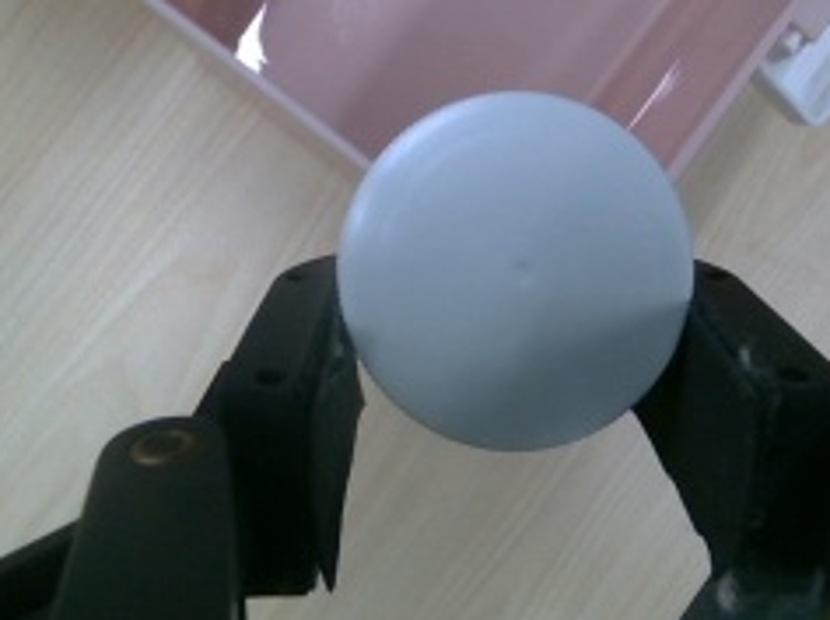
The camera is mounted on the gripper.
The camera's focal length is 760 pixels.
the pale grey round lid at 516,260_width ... 41 millimetres
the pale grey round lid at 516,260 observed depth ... 85 millimetres
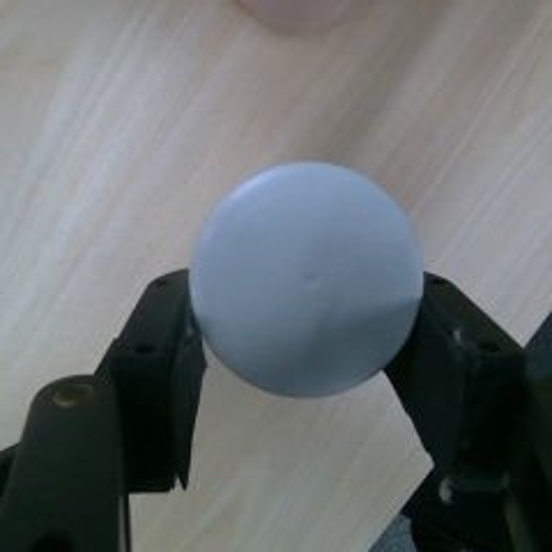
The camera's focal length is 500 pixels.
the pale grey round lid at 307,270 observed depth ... 84 millimetres
